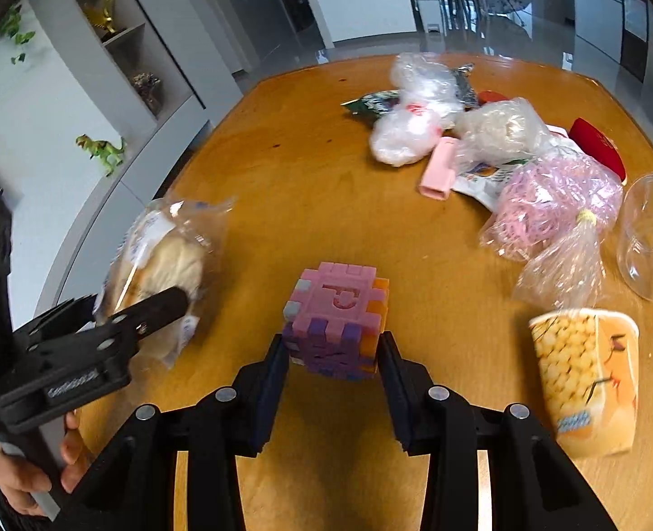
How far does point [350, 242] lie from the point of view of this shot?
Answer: 21.6cm
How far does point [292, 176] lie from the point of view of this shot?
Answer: 28.1cm
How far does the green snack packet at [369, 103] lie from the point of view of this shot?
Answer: 26.5cm
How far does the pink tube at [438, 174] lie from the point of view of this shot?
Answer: 20.8cm
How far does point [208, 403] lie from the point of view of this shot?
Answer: 7.0cm
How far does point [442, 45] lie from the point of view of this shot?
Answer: 145.4cm
